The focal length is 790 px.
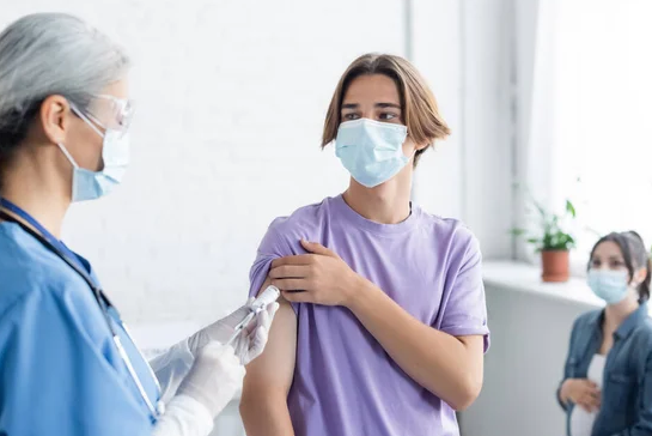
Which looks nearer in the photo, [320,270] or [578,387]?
[320,270]

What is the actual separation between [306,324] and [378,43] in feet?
7.06

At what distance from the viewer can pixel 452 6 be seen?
324cm

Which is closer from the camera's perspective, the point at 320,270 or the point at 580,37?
the point at 320,270

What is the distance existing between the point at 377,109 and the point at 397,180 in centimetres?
12

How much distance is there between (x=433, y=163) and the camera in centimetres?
327

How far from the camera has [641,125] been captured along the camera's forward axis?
2.79 metres

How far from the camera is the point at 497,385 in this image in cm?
311

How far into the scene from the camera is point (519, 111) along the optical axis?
10.7ft

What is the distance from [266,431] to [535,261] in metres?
2.30

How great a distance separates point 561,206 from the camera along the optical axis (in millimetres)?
3113

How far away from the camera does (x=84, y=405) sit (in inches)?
33.1

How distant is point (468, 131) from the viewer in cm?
328

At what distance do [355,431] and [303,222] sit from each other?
340 mm

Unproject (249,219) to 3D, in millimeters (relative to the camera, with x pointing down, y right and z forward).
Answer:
(7, -292, 2999)

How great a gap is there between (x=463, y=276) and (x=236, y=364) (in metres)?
0.41

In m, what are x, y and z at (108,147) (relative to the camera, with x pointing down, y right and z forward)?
(-0.09, -0.28, 1.01)

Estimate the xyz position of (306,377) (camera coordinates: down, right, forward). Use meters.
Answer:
(0.24, -0.03, 1.20)

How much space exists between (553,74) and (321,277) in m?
2.21

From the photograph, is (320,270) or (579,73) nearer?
(320,270)

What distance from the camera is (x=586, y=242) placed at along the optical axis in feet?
9.84

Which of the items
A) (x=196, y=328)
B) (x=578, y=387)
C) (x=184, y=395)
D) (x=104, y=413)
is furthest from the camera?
(x=196, y=328)

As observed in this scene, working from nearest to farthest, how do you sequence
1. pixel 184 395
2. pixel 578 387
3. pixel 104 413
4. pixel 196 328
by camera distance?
pixel 104 413 → pixel 184 395 → pixel 578 387 → pixel 196 328
